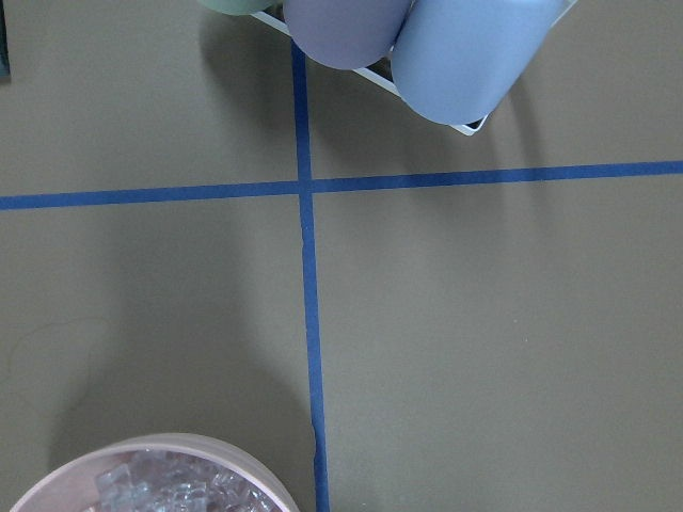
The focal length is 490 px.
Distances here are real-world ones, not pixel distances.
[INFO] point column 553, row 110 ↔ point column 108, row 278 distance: 36.2 centimetres
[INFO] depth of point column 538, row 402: 38.0 centimetres
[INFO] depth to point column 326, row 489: 37.6 centimetres
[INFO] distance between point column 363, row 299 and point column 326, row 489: 14.8 centimetres
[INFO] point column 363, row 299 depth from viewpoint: 37.6 centimetres
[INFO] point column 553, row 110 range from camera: 37.9 centimetres
